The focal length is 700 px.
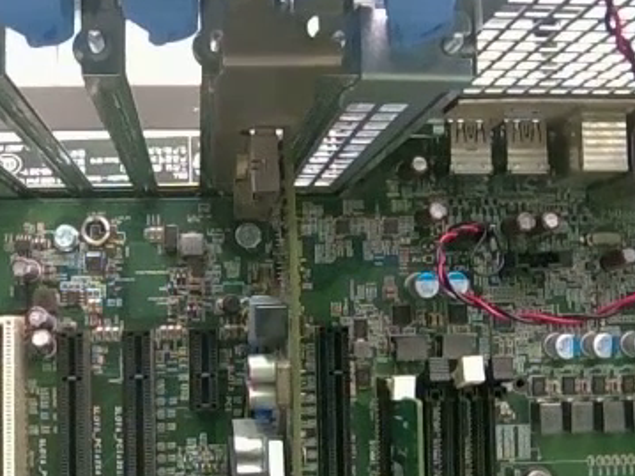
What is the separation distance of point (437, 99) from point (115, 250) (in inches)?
4.83

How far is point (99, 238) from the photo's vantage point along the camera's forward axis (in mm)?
218

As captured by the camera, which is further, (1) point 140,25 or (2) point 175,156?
(2) point 175,156

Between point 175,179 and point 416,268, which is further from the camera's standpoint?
point 416,268

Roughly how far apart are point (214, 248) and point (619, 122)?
0.128 metres

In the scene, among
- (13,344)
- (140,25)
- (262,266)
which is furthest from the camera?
(262,266)

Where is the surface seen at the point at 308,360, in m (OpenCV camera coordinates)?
(-0.003, 0.039, 0.223)

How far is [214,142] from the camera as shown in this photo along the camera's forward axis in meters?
0.159

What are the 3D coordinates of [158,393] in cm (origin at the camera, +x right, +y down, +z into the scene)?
(-5.1, 5.0, 21.5)

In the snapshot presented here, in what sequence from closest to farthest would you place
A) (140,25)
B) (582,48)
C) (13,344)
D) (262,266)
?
(140,25), (582,48), (13,344), (262,266)

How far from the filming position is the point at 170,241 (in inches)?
8.69

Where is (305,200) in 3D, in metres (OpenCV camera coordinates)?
(-0.005, -0.012, 0.231)

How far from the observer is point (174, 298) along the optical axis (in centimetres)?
21.9

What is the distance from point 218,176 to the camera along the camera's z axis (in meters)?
0.197

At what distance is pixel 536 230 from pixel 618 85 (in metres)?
0.053

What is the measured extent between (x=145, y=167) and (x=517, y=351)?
0.135m

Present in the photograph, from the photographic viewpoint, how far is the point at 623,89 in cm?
20.5

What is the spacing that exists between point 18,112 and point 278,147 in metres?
0.056

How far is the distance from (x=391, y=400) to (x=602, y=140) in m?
0.099

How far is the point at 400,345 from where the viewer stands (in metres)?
0.228

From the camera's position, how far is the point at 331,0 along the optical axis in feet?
0.385

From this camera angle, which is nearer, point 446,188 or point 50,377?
point 50,377

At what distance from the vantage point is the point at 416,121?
0.154 m
